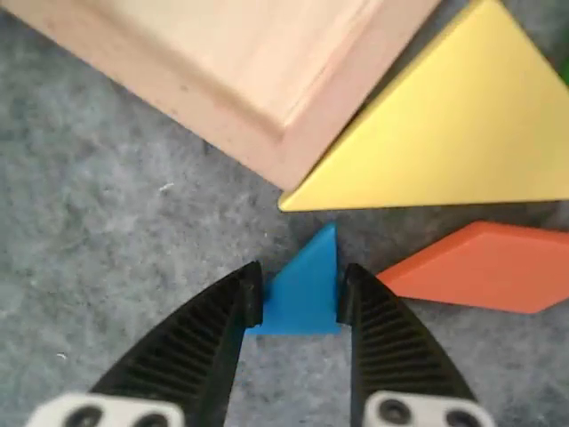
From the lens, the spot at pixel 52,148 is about 11.0 cm away.
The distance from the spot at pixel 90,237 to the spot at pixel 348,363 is 9.5 cm.
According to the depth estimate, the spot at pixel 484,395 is 14.8 cm from the camera.
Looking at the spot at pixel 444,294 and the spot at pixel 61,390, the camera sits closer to the spot at pixel 444,294.
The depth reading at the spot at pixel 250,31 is 9.9 cm.
